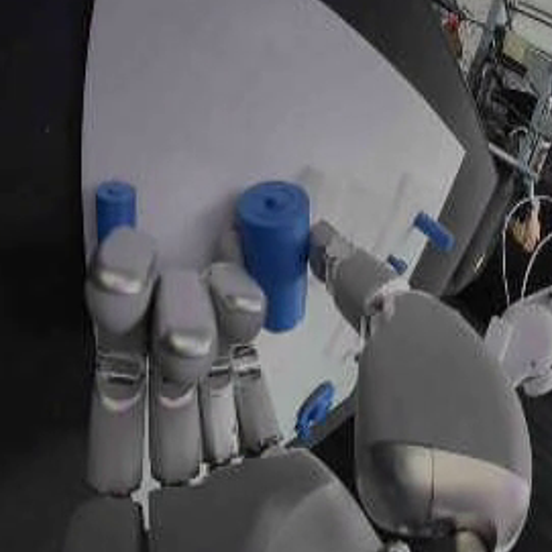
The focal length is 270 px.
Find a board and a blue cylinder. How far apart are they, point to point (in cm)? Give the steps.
Board: at (253, 74), depth ≈ 9.7 cm
Blue cylinder: at (280, 253), depth ≈ 11.6 cm
Difference in the image plane ≈ 5.9 cm
Depth difference = 11.6 - 9.7 = 1.9 cm
Distance = sqrt(difference in the image plane^2 + depth difference^2) = sqrt(5.9^2 + 1.9^2) = 6.2 cm
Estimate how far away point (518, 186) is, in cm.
100.3
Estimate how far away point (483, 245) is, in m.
1.211
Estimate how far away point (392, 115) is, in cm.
16.1
